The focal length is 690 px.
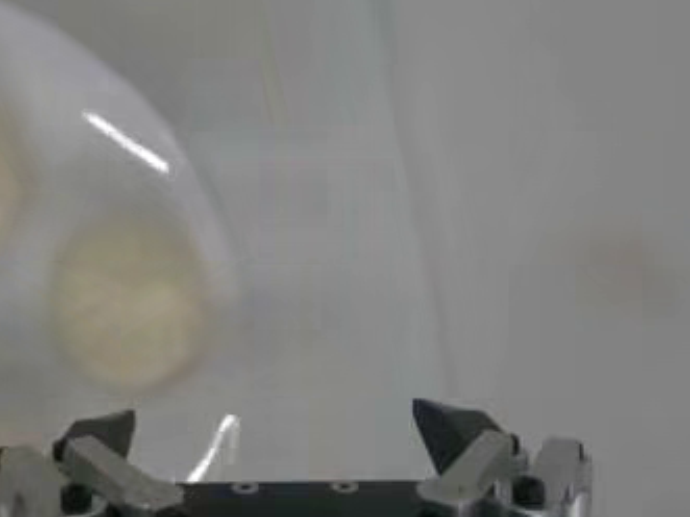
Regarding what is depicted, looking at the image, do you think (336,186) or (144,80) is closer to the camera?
(144,80)

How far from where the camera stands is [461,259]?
51.2 centimetres

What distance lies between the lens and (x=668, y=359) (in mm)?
416

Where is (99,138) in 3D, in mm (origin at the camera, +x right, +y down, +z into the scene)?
(-124, -60, 332)

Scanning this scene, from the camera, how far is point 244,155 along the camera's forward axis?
417mm

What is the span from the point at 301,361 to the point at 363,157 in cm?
15.8

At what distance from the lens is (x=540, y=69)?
18.33 inches

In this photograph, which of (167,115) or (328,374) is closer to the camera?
(167,115)

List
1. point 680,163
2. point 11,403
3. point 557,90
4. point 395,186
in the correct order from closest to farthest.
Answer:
point 11,403
point 680,163
point 557,90
point 395,186

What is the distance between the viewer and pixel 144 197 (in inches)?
13.51

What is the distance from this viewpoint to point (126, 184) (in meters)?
0.339

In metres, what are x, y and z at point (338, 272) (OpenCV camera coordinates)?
(-0.006, 0.009, 0.451)

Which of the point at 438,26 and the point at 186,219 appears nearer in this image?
the point at 186,219

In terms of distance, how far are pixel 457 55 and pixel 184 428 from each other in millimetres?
327

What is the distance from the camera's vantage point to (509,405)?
0.487 meters

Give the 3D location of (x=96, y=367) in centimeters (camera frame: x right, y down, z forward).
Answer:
(-12.0, 5.3, 31.9)

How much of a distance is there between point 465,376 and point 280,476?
177mm

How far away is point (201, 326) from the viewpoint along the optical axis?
356mm

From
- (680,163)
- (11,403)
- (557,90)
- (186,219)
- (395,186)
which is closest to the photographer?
(11,403)

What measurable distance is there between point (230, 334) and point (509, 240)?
0.706ft

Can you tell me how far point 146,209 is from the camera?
1.127ft

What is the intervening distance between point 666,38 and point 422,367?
0.248 m

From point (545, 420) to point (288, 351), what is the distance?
0.592 feet
